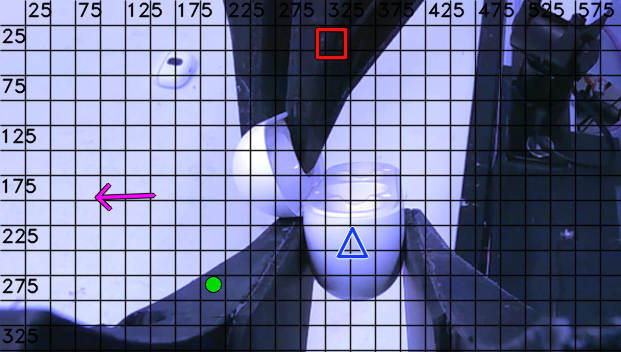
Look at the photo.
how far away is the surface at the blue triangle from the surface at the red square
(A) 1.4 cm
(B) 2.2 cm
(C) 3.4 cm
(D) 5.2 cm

(D) 5.2 cm

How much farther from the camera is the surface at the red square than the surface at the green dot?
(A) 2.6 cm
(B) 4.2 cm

(B) 4.2 cm

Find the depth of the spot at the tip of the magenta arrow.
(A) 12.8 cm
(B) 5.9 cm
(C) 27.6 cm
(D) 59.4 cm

(D) 59.4 cm

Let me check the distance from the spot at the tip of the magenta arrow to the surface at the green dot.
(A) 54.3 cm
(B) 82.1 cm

(A) 54.3 cm

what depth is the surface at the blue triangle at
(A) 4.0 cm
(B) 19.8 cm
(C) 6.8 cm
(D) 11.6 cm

(D) 11.6 cm

